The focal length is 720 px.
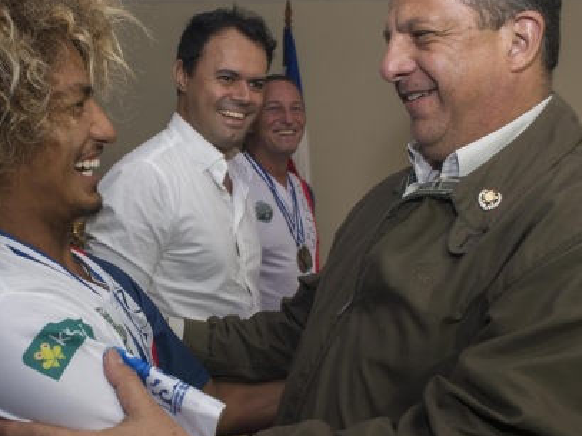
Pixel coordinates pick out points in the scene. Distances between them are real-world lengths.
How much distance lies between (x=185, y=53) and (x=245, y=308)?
1.02m

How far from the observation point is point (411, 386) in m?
1.05

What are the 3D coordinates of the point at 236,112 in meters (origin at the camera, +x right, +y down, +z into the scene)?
(-0.20, -0.39, 2.67)

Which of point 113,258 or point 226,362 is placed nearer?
point 226,362

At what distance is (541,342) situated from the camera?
0.86 m

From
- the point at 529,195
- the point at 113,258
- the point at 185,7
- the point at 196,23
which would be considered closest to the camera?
the point at 529,195

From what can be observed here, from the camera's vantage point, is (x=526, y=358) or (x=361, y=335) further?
(x=361, y=335)

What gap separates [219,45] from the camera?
2.73 m

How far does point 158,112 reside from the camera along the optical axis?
6.44 m

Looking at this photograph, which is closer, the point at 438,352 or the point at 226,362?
the point at 438,352

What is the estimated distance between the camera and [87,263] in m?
1.34

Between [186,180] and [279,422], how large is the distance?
1.21m

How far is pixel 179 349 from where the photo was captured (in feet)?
4.64

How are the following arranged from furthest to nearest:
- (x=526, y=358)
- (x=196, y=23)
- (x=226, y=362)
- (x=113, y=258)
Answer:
(x=196, y=23) → (x=113, y=258) → (x=226, y=362) → (x=526, y=358)

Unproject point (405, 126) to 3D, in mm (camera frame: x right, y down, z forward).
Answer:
(986, -788, 6373)

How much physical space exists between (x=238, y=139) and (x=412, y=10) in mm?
1435

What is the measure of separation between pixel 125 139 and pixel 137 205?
4492 mm

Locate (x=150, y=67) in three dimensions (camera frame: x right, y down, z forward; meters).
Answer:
(-1.24, -1.33, 6.39)

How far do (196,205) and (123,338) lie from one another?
47.3 inches

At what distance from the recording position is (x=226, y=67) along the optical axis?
2703 mm

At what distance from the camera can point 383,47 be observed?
20.0ft

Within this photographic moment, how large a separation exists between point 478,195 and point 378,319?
0.78 ft

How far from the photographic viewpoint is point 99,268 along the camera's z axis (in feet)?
4.51
